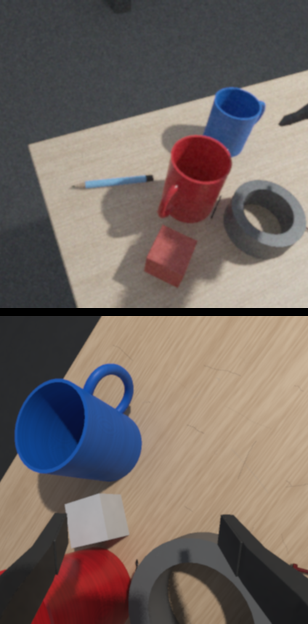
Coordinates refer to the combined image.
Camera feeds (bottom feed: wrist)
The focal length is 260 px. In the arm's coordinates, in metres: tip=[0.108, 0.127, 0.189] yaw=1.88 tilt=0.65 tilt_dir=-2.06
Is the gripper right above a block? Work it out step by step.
Block: at (96, 519)
Where the gripper would land if it went straight down: (202, 515)
Offset right in the image ≈ -0.089 m
Offset up in the image ≈ -0.004 m
Image right, in the arm's axes = (cos(yaw), sin(yaw)) = (cos(1.88), sin(1.88)) = (-0.304, 0.953)
Image up, in the arm's axes = (-sin(yaw), cos(yaw)) = (-0.953, -0.304)
Move = offset right · image right + offset up · image up = -0.089 · (-0.304, 0.953) + (-0.004) · (-0.953, -0.304) = (0.031, -0.084) m
Target = tip + move = (0.108, 0.127) + (0.031, -0.084) = (0.139, 0.043) m
Distance to move = √(0.031² + (-0.084)²) = 0.090 m
Lined up (within 0.02 m)? 0.090 ≥ 0.02, so no
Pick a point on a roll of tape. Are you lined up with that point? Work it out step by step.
Roll of tape: at (155, 587)
Where the gripper would land if it went straight down: (202, 515)
Offset right in the image ≈ -0.033 m
Offset up in the image ≈ -0.058 m
Image right, in the arm's axes = (cos(yaw), sin(yaw)) = (cos(1.88), sin(1.88)) = (-0.304, 0.953)
Image up, in the arm's axes = (-sin(yaw), cos(yaw)) = (-0.953, -0.304)
Move = offset right · image right + offset up · image up = -0.033 · (-0.304, 0.953) + (-0.058) · (-0.953, -0.304) = (0.065, -0.014) m
Target = tip + move = (0.108, 0.127) + (0.065, -0.014) = (0.173, 0.113) m
Distance to move = √(0.065² + (-0.014)²) = 0.066 m
Lined up (within 0.02 m)? 0.066 ≥ 0.02, so no
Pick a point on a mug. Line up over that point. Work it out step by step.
Mug: at (63, 425)
Where the gripper would land if it went straight down: (202, 515)
Offset right in the image ≈ -0.135 m
Offset up in the image ≈ 0.094 m
Image right, in the arm's axes = (cos(yaw), sin(yaw)) = (cos(1.88), sin(1.88)) = (-0.304, 0.953)
Image up, in the arm's axes = (-sin(yaw), cos(yaw)) = (-0.953, -0.304)
Move = offset right · image right + offset up · image up = -0.135 · (-0.304, 0.953) + 0.094 · (-0.953, -0.304) = (-0.049, -0.157) m
Target = tip + move = (0.108, 0.127) + (-0.049, -0.157) = (0.059, -0.030) m
Distance to move = √((-0.049)² + (-0.157)²) = 0.164 m
Lined up to begin with (within 0.02 m)? 0.164 ≥ 0.02, so no
